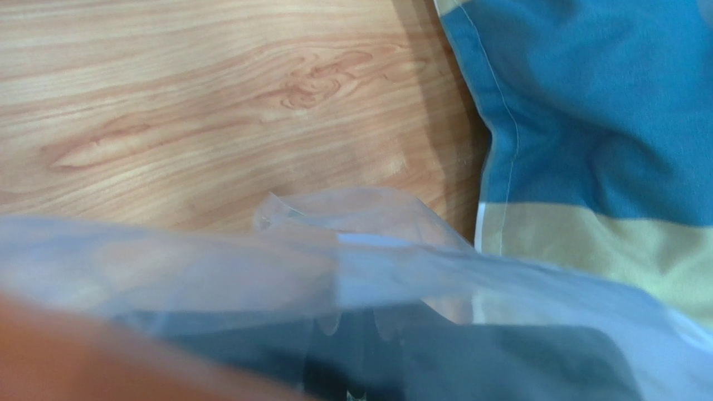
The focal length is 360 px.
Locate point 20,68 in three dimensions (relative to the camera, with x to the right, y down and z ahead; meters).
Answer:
(-0.167, -0.066, 0.176)

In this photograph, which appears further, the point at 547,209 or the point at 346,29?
the point at 346,29

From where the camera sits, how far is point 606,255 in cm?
21.7

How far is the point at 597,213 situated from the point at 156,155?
26.5 centimetres

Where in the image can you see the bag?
(245, 271)

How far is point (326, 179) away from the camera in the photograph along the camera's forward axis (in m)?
0.251

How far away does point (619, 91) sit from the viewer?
0.660 feet

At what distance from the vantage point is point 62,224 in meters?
0.180

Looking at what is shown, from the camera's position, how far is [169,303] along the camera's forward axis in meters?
0.190

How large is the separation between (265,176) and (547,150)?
0.193 metres

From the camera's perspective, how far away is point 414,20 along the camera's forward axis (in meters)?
0.295

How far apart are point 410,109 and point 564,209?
5.26 inches

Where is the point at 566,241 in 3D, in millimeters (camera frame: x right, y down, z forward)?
(131, 24, 231)

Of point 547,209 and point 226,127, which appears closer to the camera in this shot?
point 226,127

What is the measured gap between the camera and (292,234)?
0.232 m

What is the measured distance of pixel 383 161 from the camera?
0.273 m

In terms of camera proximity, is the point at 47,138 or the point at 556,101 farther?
the point at 556,101

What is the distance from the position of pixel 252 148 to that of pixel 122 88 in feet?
0.246
